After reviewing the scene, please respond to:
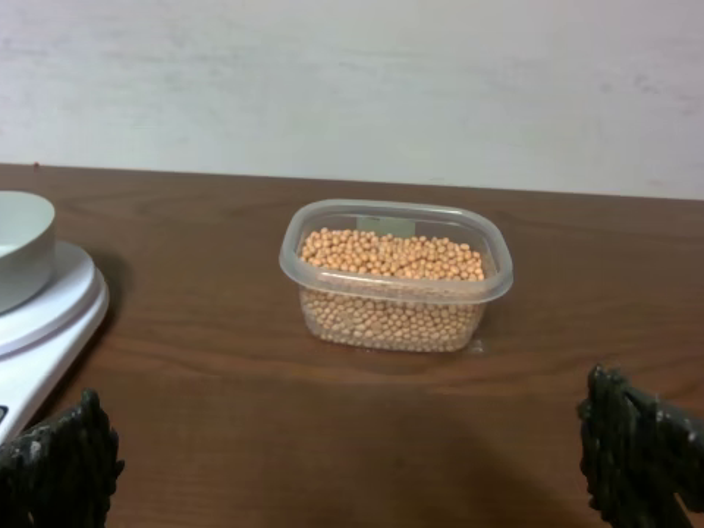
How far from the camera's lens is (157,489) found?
250mm

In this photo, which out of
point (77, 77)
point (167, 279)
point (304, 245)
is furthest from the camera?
point (77, 77)

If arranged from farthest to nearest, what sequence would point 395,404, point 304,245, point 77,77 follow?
point 77,77 > point 304,245 > point 395,404

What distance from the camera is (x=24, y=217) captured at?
0.35 meters

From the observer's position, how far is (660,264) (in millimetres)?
473

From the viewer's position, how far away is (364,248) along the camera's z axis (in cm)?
37.1

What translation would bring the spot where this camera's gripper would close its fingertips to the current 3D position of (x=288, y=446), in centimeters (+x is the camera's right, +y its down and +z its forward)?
(-3.4, 7.3, 18.3)

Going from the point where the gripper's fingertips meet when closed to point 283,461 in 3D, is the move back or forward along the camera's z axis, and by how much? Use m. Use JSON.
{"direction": "forward", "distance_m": 0.175}

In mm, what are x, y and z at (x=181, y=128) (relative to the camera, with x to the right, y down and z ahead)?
(-211, -167, 576)

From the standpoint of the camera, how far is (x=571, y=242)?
501 mm

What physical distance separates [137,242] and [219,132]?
190mm

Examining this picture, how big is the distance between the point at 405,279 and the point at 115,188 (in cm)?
42.5

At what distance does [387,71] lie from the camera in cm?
53.7

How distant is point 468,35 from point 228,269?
0.36 meters

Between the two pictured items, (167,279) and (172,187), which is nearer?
(167,279)

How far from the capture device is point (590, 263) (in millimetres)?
469

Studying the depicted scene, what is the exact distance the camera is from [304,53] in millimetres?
529

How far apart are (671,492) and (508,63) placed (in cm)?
54.2

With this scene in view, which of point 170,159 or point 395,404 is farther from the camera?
point 170,159

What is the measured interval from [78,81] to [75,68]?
0.049 feet

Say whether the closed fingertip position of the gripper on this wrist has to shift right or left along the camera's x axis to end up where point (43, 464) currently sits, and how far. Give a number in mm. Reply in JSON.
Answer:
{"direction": "left", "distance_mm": 48}

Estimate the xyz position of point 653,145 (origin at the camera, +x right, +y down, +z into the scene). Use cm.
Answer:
(35.7, -14.0, 57.3)

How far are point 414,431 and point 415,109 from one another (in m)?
0.39

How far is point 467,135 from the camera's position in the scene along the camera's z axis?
0.57 m

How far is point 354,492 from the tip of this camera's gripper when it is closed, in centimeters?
18.5

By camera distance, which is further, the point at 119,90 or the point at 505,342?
the point at 119,90

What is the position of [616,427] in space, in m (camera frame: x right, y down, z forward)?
(0.045, 0.028, 0.082)
